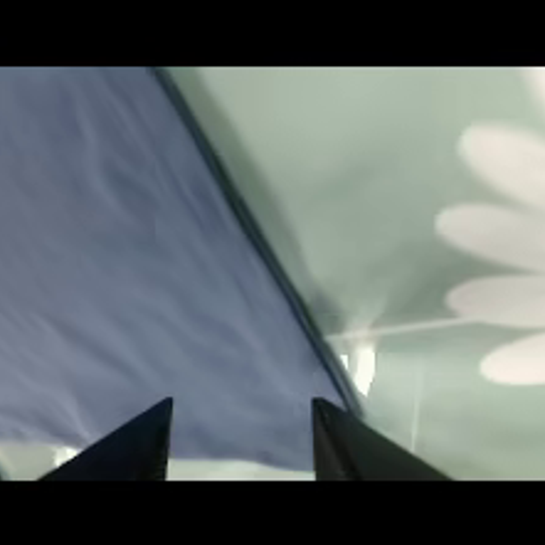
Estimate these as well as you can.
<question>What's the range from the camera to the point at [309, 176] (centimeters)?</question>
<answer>16</answer>
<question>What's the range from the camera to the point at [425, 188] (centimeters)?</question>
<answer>15</answer>
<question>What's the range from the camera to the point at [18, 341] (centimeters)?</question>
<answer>31</answer>
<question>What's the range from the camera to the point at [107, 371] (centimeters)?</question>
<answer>28</answer>
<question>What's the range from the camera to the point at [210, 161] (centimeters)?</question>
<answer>18</answer>
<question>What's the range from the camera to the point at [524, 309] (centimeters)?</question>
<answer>15</answer>
